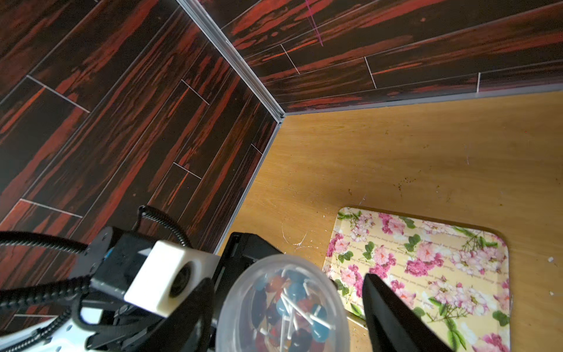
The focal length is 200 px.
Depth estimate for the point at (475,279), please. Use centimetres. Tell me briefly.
Somewhere near 32.0 cm.
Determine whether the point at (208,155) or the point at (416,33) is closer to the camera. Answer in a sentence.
The closer one is the point at (416,33).
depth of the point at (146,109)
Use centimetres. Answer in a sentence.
I'd estimate 58.0 cm.
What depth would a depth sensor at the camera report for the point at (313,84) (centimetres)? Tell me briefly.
Close to 68.0 cm.
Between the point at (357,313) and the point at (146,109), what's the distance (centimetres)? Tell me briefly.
Roughly 73.2 cm.
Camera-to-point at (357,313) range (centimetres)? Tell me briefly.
Maybe 39.1 cm.
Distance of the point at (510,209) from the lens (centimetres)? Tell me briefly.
Around 33.6 cm.
